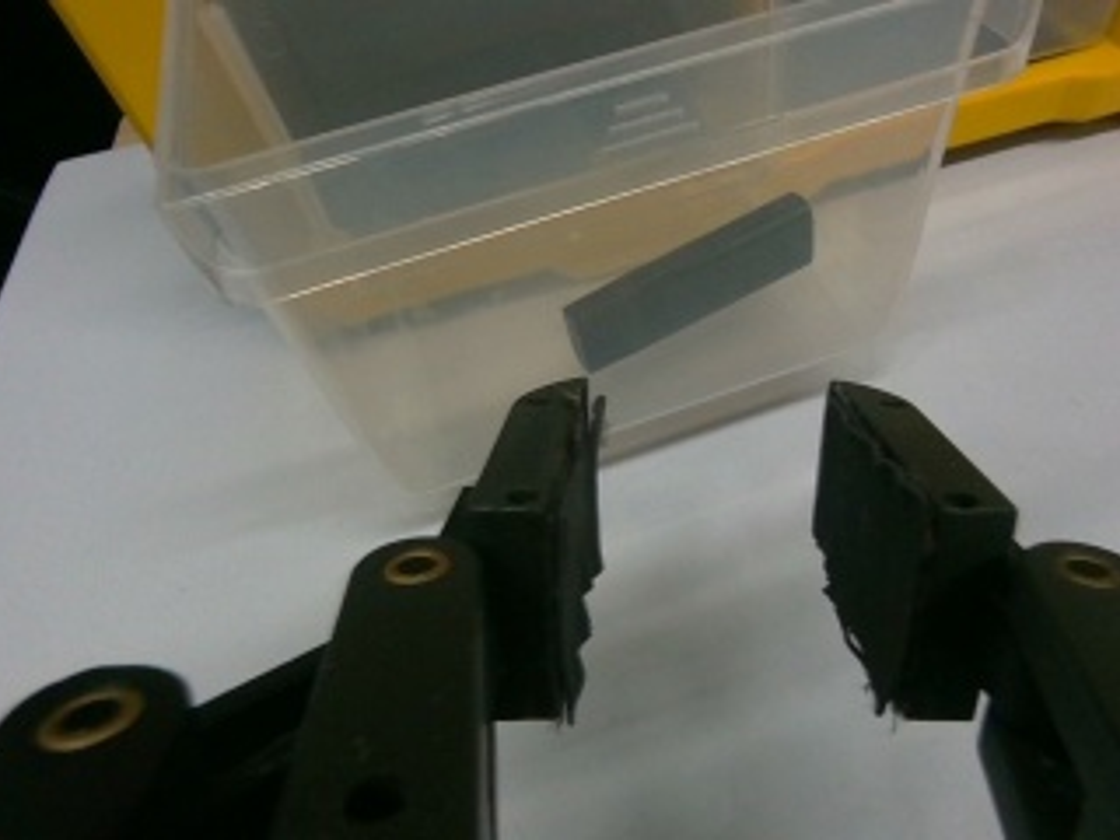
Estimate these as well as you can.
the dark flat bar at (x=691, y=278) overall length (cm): 4.8
